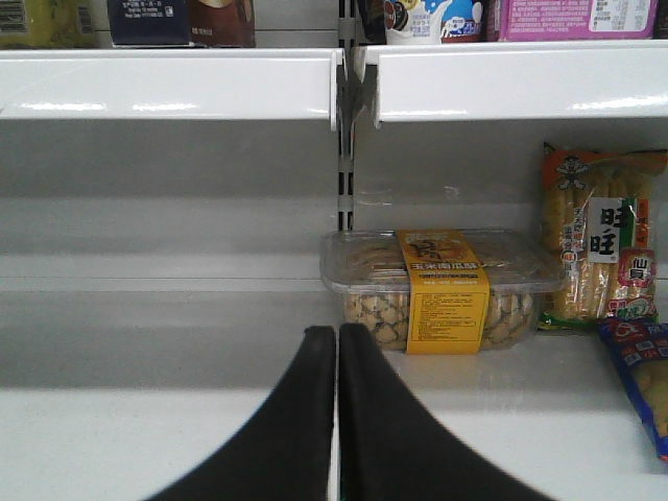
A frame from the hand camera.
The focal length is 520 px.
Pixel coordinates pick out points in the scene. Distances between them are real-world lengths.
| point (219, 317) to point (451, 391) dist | 277 mm. |
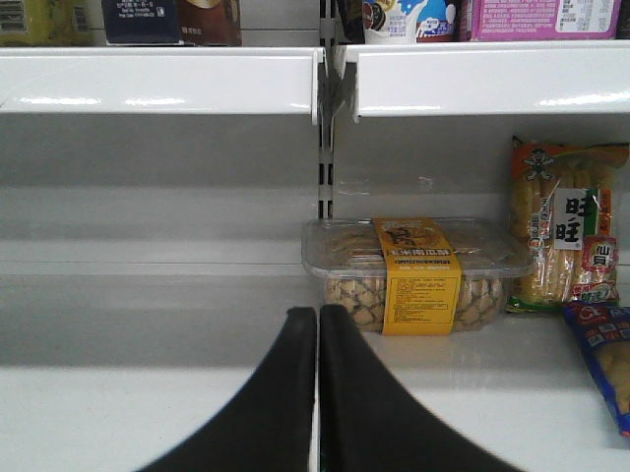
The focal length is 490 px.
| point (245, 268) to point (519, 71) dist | 497 mm. |
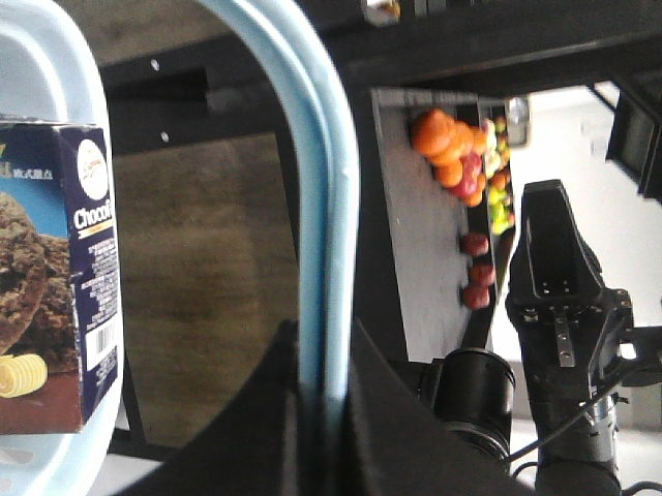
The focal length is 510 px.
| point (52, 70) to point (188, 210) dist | 735 mm. |
